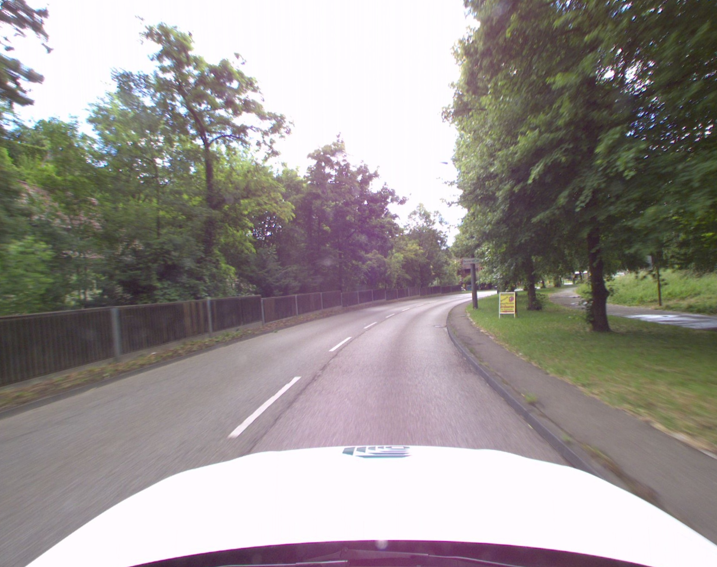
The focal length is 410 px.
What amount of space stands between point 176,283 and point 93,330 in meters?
5.09

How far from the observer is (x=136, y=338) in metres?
9.06

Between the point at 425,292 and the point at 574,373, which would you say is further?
the point at 425,292

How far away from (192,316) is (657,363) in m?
10.6

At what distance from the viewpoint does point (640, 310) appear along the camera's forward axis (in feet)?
60.4

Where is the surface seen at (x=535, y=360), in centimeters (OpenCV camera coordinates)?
(325, 140, 748)

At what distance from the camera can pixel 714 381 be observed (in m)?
5.14

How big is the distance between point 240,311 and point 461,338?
7.54 m

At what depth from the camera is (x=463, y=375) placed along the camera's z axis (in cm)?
730

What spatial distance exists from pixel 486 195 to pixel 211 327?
28.6ft

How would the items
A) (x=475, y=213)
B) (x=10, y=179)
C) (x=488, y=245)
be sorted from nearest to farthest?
1. (x=10, y=179)
2. (x=475, y=213)
3. (x=488, y=245)

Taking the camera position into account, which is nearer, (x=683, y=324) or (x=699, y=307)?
(x=683, y=324)

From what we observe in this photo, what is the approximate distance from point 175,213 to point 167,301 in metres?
5.10

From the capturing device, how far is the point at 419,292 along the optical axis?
49824 mm

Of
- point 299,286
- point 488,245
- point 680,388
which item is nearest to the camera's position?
point 680,388

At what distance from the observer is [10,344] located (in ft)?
20.3

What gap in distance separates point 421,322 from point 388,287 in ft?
92.9

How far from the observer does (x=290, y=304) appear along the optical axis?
19.4m

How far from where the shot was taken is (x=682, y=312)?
1654 centimetres

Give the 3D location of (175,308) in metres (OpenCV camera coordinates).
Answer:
(-4.64, 0.64, 10.69)

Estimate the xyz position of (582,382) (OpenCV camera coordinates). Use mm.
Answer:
(3103, 1351, 5608)

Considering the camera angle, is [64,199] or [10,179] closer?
[10,179]

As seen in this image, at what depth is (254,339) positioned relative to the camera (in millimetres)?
13656
